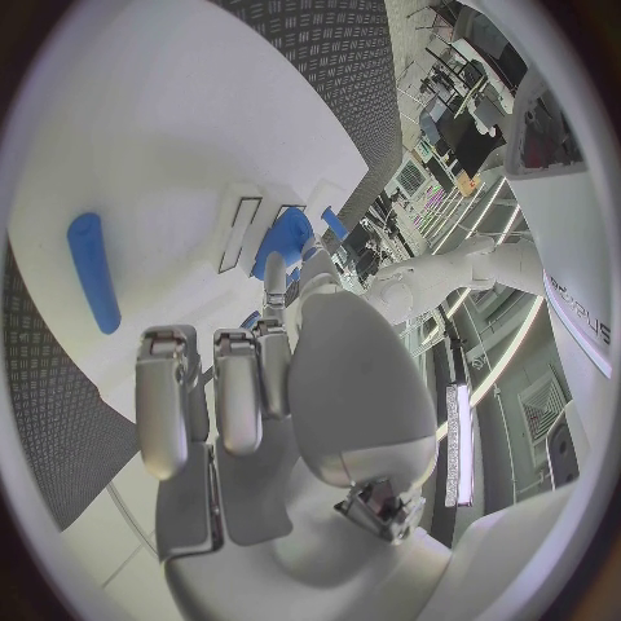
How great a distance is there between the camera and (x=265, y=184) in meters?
0.113

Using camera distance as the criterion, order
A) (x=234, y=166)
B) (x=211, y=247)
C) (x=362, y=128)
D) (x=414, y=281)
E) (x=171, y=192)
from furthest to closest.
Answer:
(x=414, y=281) → (x=362, y=128) → (x=211, y=247) → (x=234, y=166) → (x=171, y=192)

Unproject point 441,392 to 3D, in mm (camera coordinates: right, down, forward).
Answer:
(1799, 875, 1762)

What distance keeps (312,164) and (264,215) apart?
0.067 m

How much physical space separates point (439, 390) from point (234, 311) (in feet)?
8.525

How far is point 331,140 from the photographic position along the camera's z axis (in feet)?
0.423

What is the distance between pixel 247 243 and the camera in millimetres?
126

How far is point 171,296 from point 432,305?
475 mm

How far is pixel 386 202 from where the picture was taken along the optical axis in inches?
25.66

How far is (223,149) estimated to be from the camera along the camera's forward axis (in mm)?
68

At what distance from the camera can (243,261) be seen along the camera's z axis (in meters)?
0.140

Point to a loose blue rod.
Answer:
(93, 272)

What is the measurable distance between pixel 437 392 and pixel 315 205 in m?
2.591

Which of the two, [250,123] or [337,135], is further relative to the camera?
[337,135]

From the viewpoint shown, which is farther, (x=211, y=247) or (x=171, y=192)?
(x=211, y=247)

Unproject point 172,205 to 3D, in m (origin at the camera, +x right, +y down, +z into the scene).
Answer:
(-0.066, -0.042, 0.066)

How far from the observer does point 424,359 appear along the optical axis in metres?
2.031

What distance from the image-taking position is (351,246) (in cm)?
174.7
